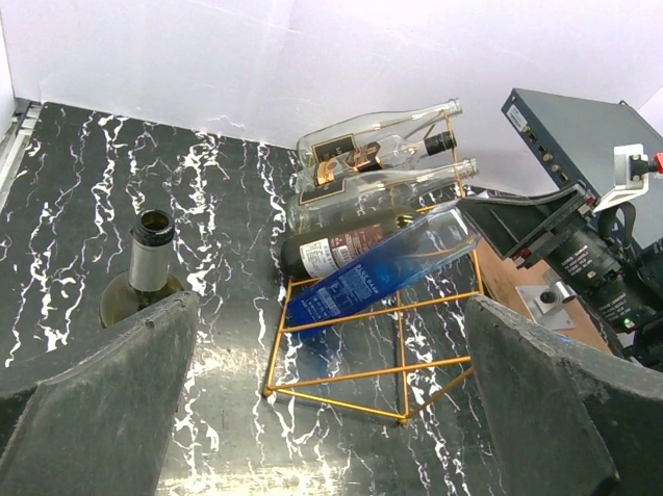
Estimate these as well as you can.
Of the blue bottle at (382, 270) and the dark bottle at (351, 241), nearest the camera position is the blue bottle.
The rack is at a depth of 692 mm.
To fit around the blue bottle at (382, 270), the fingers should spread 59 mm.
